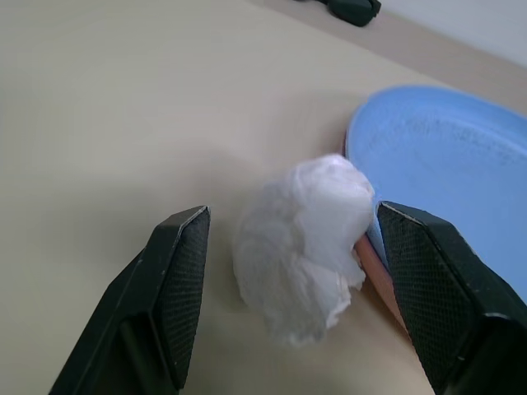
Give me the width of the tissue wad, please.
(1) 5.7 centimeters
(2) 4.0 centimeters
2

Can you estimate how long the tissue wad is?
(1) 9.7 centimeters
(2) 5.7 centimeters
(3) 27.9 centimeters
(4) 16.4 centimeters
2

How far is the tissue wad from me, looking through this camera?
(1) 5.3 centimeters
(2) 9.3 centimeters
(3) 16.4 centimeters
2

